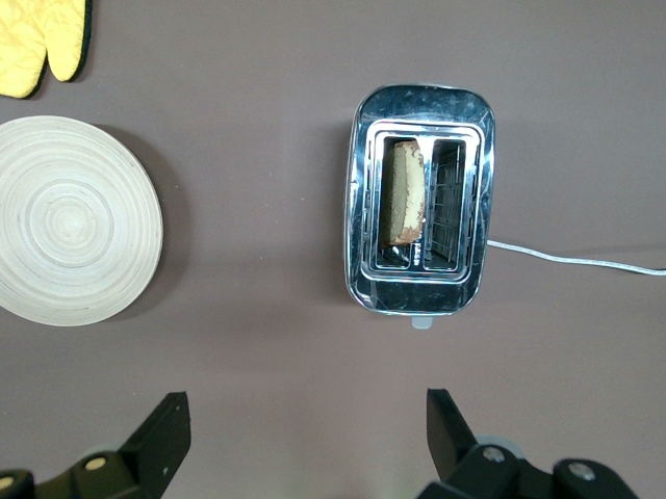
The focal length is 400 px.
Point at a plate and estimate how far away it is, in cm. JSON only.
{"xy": [81, 231], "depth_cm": 60.1}
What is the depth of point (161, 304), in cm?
63.0
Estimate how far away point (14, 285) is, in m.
0.60
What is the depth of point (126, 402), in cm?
65.1
